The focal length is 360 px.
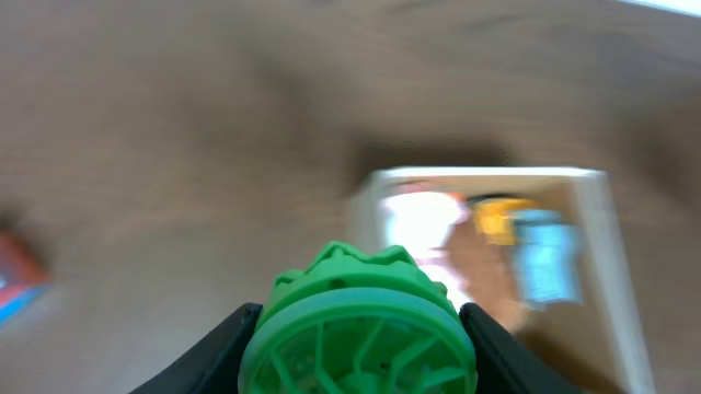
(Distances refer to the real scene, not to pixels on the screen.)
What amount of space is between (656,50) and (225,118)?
66.8cm

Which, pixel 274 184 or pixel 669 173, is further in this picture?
pixel 669 173

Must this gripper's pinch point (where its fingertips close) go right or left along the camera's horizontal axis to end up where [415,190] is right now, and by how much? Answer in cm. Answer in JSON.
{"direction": "right", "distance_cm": 5.0}

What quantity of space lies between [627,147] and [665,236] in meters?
0.128

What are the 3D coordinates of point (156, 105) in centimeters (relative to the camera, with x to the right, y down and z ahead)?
(-17.9, -8.4, 32.0)

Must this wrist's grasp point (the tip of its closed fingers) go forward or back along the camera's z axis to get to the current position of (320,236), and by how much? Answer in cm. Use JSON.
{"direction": "forward", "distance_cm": 23.7}

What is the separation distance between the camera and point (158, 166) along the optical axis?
307 millimetres

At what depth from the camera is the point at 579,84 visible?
491mm

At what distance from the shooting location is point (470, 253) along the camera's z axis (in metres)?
0.285

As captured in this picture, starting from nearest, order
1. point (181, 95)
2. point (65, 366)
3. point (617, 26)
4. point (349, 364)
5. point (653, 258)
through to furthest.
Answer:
point (349, 364) < point (65, 366) < point (181, 95) < point (653, 258) < point (617, 26)

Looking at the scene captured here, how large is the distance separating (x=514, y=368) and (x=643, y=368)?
0.479 meters

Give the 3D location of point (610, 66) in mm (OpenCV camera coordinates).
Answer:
(380, -195, 520)

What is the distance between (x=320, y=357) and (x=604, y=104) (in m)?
0.579

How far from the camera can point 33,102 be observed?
0.293 metres

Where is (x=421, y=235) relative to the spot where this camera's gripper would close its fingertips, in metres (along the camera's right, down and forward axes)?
(0.053, -0.004, 0.181)

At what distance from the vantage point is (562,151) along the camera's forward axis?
0.448 m

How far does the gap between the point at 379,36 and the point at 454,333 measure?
403 mm

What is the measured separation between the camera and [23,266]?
0.863ft

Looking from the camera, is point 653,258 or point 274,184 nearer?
point 274,184

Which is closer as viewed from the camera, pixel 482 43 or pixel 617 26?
pixel 482 43

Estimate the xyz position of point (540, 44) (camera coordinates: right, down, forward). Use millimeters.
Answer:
(259, -213, 489)

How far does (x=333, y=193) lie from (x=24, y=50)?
0.291 metres

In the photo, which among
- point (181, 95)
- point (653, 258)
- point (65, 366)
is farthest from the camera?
point (653, 258)

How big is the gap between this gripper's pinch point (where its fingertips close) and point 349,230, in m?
0.246

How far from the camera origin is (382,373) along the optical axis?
72mm

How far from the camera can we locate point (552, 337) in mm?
318

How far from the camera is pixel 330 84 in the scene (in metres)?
0.377
